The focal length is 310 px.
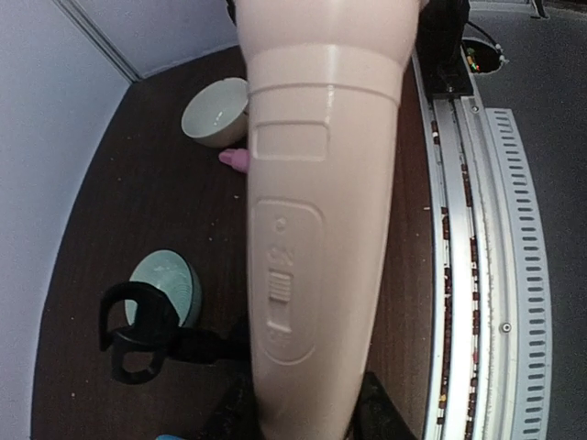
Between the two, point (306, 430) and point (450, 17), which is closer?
point (306, 430)

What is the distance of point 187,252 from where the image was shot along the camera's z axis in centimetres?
40.2

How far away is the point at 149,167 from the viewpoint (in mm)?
508

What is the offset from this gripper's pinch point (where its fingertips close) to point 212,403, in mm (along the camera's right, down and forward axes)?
(-104, 150, 217)

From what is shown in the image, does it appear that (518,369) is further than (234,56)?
No

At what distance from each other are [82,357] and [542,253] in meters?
0.665

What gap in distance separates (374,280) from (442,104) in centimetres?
39.3

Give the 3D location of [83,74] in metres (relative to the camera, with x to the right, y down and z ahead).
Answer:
(-0.550, -0.390, 0.577)

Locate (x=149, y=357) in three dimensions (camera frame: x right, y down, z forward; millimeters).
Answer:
(-206, 174, 358)

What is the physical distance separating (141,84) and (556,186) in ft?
2.895

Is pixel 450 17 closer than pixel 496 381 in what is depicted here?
No

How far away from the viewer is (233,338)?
31.9 centimetres

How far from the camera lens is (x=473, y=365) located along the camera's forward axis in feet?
0.805

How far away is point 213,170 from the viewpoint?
1.464 ft

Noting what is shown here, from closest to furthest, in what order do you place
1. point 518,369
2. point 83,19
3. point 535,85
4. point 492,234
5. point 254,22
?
point 254,22 < point 518,369 < point 492,234 < point 535,85 < point 83,19

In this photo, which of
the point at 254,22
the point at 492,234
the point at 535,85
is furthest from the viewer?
the point at 535,85

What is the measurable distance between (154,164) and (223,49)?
35.1 cm

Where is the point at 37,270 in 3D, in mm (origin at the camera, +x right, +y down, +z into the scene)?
(-568, 89, 493)

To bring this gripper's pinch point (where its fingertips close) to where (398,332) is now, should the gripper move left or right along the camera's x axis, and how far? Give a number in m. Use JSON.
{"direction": "right", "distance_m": 0.095}

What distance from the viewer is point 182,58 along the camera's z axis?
0.685 m

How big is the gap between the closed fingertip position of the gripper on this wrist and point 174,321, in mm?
84

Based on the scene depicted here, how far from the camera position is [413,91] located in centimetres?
39.2

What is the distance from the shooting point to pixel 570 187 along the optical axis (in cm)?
26.7

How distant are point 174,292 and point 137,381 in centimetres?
23.0

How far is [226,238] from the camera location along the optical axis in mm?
390

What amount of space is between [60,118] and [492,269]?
85.4 cm

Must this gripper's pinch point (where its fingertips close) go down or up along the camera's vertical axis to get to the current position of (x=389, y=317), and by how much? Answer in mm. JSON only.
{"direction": "down", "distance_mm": 35}
